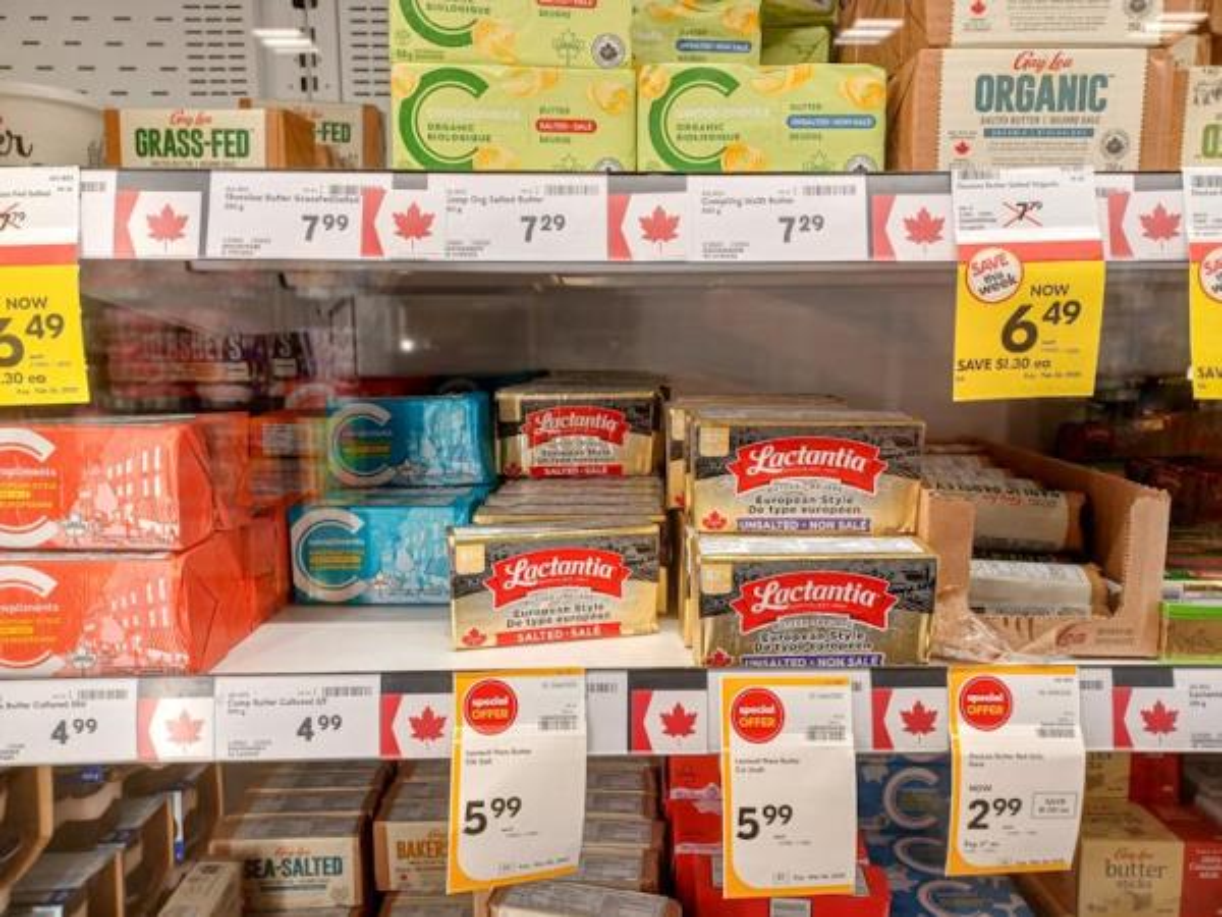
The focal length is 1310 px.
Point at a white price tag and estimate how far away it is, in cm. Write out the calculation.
Location: (516, 777)
Endpoints: (504, 883), (528, 673)
Span in the image = √((528 − 504)² + (883 − 673)²) = 211 px
True span ≈ 9.7 cm
Depth = focal length × true span / span in the image = 1310 × 9.7 / 211 = 60.2 cm
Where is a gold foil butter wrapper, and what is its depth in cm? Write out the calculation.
Location: (813, 602)
Endpoints: (691, 600), (933, 602)
Span in the image = √((933 − 691)² + (602 − 600)²) = 242 px
True span ≈ 11.5 cm
Depth = focal length × true span / span in the image = 1310 × 11.5 / 242 = 62.3 cm
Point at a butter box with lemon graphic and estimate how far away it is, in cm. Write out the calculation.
Location: (760, 119)
Endpoints: (638, 119), (884, 117)
Span in the image = √((884 − 638)² + (119 − 117)²) = 246 px
True span ≈ 12.3 cm
Depth = focal length × true span / span in the image = 1310 × 12.3 / 246 = 65.5 cm
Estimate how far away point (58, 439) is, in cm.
62.0
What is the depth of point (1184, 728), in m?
0.604
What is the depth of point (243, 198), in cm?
58.1
